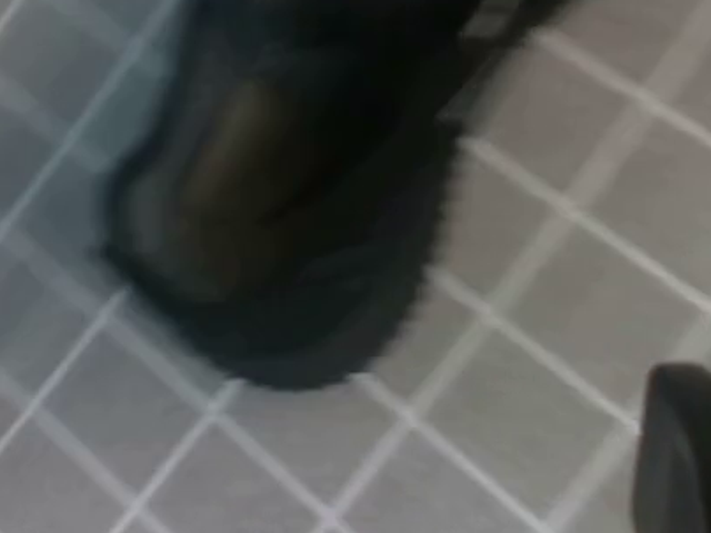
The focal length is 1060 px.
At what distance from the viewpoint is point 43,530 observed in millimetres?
336

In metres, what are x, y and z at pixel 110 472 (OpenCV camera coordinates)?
(-0.077, 0.065, 0.333)

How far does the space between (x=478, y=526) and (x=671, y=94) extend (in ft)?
0.446

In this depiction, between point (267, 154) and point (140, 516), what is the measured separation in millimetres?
122

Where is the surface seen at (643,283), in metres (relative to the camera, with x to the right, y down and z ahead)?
(0.081, 0.005, 0.306)

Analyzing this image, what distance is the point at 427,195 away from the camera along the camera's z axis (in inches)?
12.13

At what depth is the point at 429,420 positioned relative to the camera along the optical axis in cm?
31.4

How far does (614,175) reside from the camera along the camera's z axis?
0.312m

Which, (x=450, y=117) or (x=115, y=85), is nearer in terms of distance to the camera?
(x=450, y=117)

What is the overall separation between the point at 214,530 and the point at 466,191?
12.8cm

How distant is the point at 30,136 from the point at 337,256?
0.126 meters

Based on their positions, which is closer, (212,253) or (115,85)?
(212,253)

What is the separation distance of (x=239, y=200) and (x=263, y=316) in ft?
0.116

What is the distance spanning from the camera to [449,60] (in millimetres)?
298

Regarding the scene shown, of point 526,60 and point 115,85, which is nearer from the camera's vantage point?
point 526,60

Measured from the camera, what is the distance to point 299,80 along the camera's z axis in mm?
289

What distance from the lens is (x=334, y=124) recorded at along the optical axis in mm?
295

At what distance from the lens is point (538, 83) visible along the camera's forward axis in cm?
32.1

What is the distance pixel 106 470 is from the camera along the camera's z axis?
33.4cm

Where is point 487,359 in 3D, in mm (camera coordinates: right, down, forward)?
(39, 27, 313)

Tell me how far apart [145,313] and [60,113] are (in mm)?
76
